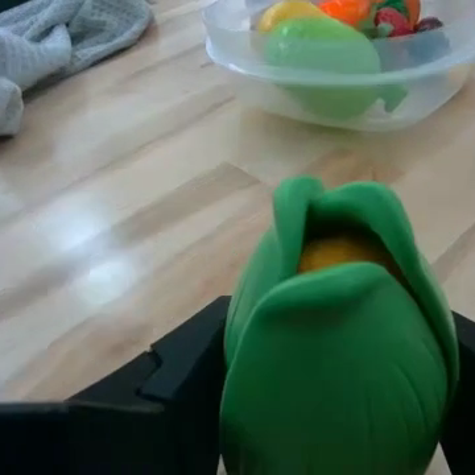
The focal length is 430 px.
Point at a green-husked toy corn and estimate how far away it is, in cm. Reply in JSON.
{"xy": [339, 330], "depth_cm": 6.8}
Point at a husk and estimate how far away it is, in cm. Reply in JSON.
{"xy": [253, 343], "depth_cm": 6.9}
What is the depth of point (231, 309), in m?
0.087
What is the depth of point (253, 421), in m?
0.071
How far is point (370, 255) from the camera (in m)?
0.080
